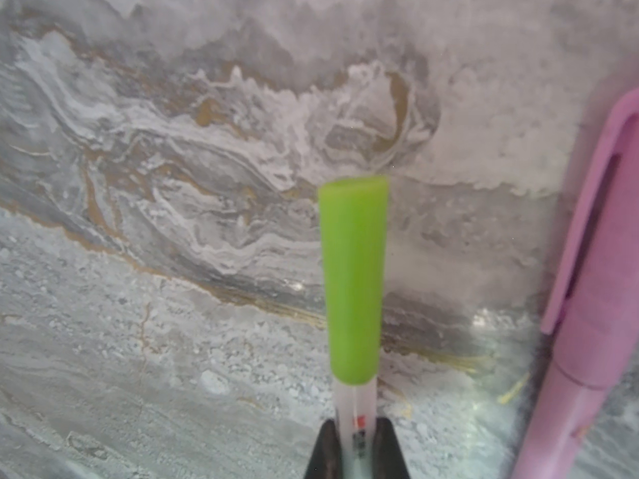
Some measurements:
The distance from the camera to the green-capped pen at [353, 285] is 5.9 cm.
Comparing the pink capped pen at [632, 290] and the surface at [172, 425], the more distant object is the surface at [172, 425].
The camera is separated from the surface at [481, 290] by 7.8 cm.
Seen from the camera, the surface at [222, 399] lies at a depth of 12.5 cm.
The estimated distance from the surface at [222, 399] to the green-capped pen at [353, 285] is 9.0 cm.
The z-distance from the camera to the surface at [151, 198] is 9.9 cm.
